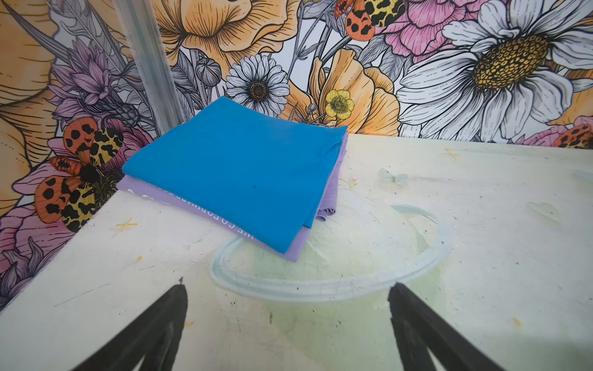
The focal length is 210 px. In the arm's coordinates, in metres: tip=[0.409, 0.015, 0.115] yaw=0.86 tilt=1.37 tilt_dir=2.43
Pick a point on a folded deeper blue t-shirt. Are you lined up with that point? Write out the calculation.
Folded deeper blue t-shirt: at (237, 167)
Spot straight below the gripper: (283, 365)
Gap right in the picture ≈ -0.060 m
Gap up in the picture ≈ 0.170 m
Picture right, in the arm's axes = (cos(yaw), sin(yaw)) = (cos(0.86), sin(0.86)) = (0.652, 0.758)
Picture up, in the arm's axes = (-sin(yaw), cos(yaw)) = (-0.758, 0.652)
Move = gap right · picture right + gap up · picture up = -0.060 · (0.652, 0.758) + 0.170 · (-0.758, 0.652) = (-0.168, 0.065) m
Target = tip + move = (0.409, 0.015) + (-0.168, 0.065) = (0.241, 0.080) m
Length of the move = √((-0.168)² + 0.065²) = 0.180 m
Lined up (within 0.02 m)? 0.180 ≥ 0.02, so no
